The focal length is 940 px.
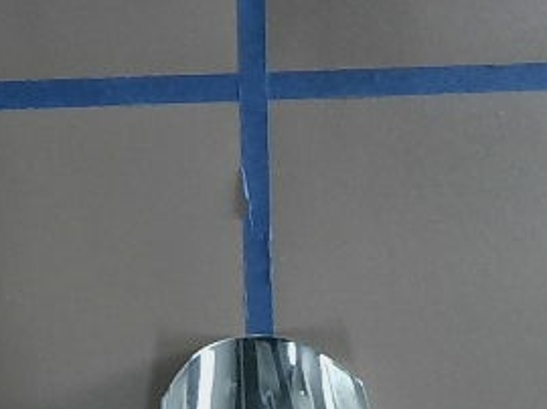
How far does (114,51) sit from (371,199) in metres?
0.106

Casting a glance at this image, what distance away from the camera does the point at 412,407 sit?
0.349 metres

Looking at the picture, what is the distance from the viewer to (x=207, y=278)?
1.101ft

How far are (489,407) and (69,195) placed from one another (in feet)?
0.569

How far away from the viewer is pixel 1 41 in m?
0.320

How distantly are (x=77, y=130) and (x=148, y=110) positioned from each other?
26 millimetres

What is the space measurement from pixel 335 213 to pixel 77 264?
0.094 metres

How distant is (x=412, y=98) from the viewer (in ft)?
1.118

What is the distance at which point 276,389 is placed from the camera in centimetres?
32.9

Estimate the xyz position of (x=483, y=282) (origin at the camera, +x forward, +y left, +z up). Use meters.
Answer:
(0.349, -0.077, -0.029)

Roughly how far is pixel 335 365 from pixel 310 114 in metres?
0.090

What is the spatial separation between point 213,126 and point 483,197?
102mm

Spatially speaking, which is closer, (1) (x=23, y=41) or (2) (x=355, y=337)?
(1) (x=23, y=41)

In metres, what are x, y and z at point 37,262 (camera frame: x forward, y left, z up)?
(0.327, 0.084, -0.020)

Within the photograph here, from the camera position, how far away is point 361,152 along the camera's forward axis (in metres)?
0.340

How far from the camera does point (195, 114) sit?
0.331 m

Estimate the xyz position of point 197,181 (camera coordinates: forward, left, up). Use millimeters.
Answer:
(333, 27, 8)

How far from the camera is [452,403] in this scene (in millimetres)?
351

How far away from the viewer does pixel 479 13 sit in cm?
34.2
